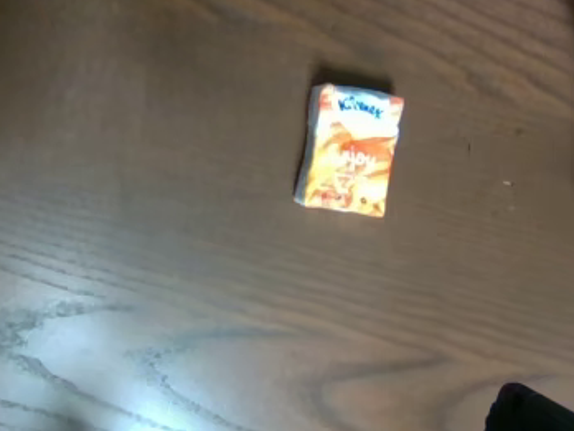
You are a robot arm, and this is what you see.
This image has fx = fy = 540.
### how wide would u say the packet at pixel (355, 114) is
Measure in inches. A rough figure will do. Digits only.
2

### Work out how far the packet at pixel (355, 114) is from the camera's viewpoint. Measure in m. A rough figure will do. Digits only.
0.31

